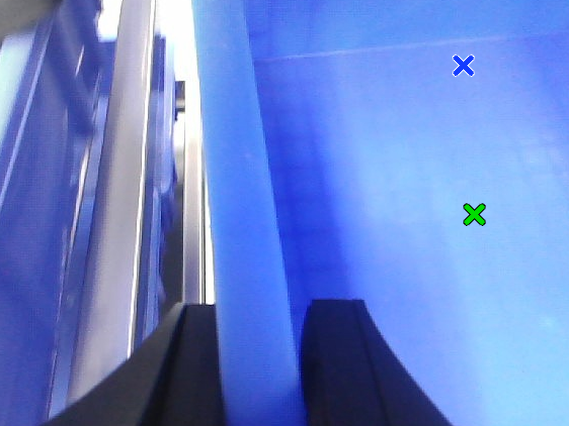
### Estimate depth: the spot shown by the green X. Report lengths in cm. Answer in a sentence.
That's 30.1 centimeters.

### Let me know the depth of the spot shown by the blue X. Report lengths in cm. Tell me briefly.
34.1 centimeters.

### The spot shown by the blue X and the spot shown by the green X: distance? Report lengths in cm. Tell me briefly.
Roughly 10.9 centimeters.

